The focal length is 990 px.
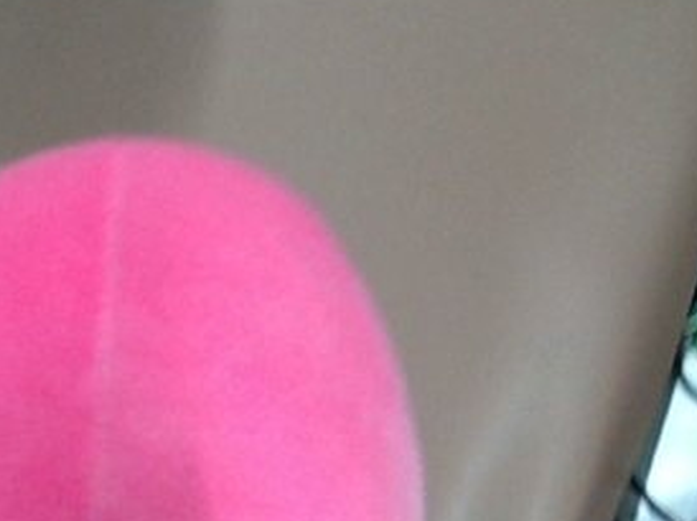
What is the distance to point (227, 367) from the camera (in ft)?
0.612

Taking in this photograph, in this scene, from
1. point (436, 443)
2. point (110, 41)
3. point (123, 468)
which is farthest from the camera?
point (436, 443)

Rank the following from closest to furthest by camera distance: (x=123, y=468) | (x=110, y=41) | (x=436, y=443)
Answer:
(x=123, y=468) < (x=110, y=41) < (x=436, y=443)

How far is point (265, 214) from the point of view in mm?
212

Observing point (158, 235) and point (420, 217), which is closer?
point (158, 235)

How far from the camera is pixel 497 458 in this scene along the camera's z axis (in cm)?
58.4

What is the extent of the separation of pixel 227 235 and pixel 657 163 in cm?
40.0

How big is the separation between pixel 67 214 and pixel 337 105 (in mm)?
304

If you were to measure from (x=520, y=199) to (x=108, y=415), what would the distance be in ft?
1.275

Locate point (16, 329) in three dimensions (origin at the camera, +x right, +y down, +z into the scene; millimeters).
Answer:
(-64, 13, 185)

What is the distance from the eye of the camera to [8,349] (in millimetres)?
183

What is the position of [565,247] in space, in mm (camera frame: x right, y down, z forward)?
(116, -5, 554)

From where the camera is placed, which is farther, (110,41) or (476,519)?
(476,519)

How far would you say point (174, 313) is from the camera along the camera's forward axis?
0.624 ft

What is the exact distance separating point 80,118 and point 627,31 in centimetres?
27.4

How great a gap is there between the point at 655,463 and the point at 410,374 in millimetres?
172

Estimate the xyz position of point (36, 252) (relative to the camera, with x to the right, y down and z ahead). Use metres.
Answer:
(-0.063, -0.002, 0.196)

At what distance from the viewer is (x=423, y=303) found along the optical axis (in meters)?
0.540

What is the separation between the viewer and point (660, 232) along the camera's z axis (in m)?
0.567

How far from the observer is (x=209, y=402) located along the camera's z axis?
0.182 meters

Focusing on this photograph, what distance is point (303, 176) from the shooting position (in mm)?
500

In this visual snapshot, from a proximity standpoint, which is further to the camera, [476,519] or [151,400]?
[476,519]

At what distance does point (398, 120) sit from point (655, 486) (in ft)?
0.936
